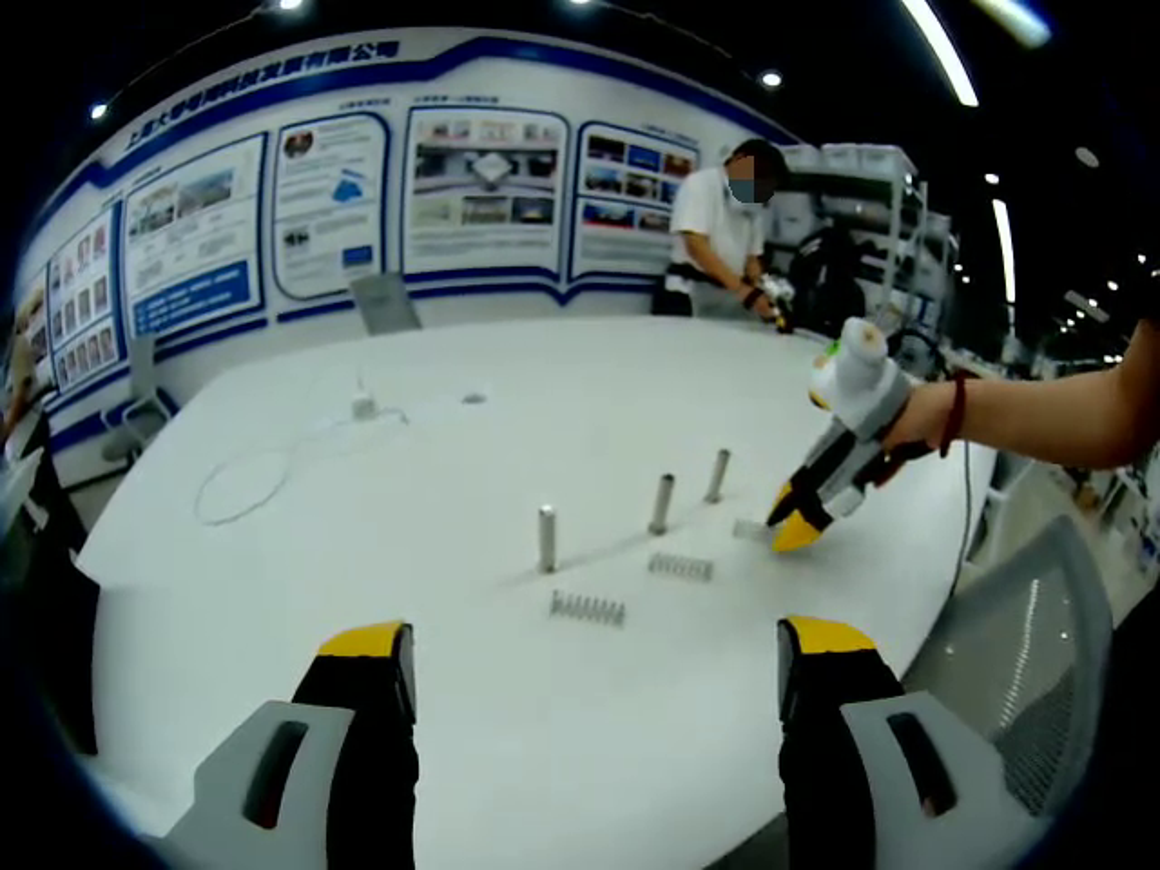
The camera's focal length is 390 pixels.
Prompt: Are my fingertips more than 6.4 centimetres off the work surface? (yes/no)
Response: yes

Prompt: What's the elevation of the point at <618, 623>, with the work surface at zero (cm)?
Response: 0.0 centimetres

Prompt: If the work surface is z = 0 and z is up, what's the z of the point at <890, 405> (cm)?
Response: 16.3 centimetres

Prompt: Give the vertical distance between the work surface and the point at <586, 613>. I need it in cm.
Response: 0.0 centimetres

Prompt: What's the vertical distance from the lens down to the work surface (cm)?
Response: 23.0 centimetres

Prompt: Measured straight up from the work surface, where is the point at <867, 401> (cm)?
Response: 16.2 centimetres

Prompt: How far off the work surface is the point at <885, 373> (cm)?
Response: 18.4 centimetres

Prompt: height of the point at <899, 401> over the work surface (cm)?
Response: 16.8 centimetres

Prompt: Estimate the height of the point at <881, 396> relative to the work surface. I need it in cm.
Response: 16.8 centimetres

